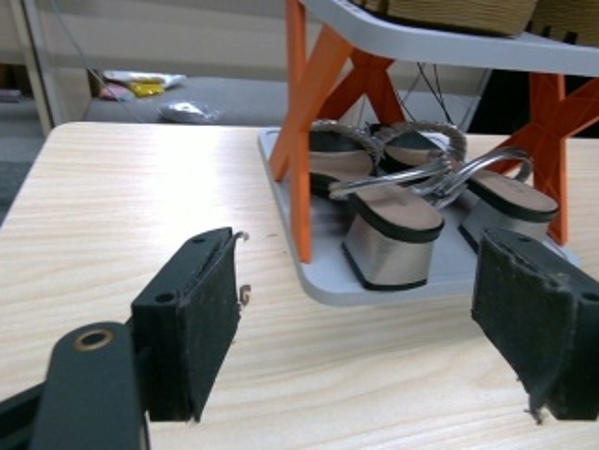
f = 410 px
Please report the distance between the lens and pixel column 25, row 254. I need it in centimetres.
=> 27.6 cm.
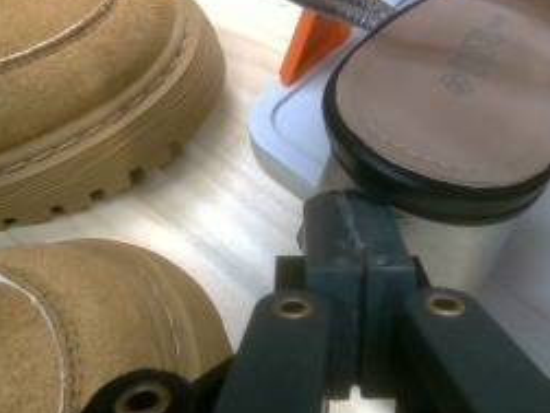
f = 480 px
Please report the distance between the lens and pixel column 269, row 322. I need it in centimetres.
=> 6.7 cm.
